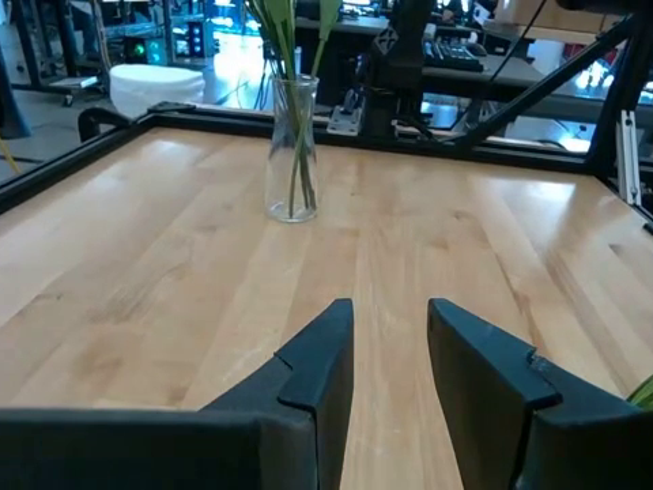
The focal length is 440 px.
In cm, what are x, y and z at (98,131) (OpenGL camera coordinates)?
(-33.5, 16.7, -66.7)

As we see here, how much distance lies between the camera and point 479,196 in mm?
578

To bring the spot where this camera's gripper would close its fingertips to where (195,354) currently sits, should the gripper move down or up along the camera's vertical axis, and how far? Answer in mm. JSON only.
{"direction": "down", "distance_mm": 53}

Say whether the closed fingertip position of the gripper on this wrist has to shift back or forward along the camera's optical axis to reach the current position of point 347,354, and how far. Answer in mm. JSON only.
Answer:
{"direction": "back", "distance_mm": 25}

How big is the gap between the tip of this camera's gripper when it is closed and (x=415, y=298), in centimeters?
26.7

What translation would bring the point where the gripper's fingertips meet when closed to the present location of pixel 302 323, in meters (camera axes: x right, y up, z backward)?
(-0.034, -0.039, -0.224)

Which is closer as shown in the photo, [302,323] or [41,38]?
[302,323]

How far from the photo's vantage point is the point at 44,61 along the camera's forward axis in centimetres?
408.5

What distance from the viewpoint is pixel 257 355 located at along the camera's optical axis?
11.79 inches

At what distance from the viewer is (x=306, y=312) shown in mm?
344

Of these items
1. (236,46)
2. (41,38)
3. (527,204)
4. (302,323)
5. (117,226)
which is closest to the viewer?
(302,323)

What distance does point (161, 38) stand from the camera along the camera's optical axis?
4791 mm

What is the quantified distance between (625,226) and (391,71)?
382 mm

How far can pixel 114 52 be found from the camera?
4.61 m

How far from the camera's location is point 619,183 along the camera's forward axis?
631 millimetres

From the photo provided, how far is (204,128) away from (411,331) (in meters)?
0.55

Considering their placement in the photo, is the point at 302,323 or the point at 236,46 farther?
the point at 236,46

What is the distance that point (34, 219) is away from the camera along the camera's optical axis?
43.9 centimetres

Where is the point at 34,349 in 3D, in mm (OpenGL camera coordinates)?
(-188, -68, -293)

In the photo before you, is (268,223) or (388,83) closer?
(268,223)

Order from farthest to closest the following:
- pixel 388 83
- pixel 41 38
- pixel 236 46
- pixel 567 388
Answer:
pixel 236 46
pixel 41 38
pixel 388 83
pixel 567 388

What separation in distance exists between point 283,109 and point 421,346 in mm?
261

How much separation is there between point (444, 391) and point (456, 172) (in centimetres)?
60.2

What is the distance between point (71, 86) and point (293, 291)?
14.497 ft

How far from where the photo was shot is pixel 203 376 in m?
0.28

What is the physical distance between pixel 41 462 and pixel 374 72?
2.247 feet

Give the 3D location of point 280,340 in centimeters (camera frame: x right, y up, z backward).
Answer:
(-3.2, -6.8, -31.4)
